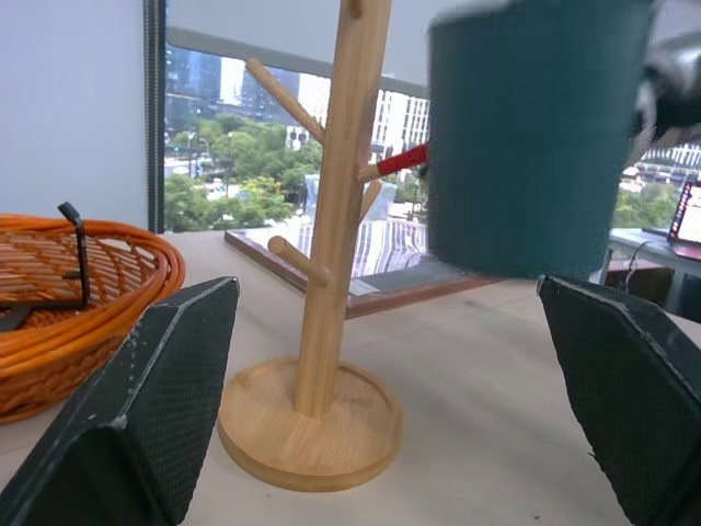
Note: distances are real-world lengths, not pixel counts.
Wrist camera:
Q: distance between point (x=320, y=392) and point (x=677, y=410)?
0.234 metres.

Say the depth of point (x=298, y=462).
0.241 metres.

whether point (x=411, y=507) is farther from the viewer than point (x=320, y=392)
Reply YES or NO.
NO.

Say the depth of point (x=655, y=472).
0.064 metres.

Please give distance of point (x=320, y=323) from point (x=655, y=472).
0.210 metres.

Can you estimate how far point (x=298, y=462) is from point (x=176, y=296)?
0.192 metres.

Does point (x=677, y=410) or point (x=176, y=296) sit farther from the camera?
Point (x=176, y=296).

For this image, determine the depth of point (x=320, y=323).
0.264 metres.

